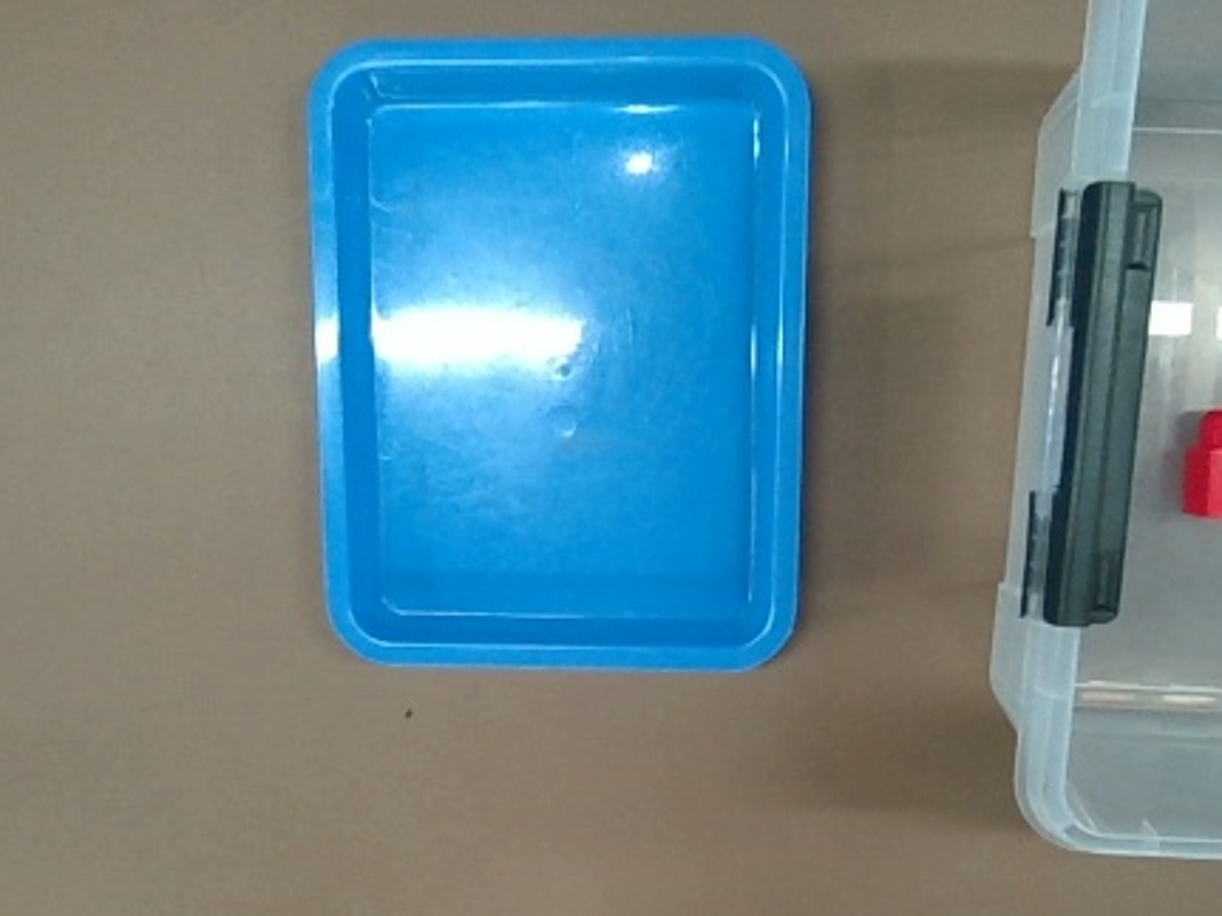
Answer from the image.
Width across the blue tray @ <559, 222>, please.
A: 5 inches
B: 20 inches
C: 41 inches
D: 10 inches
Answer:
D
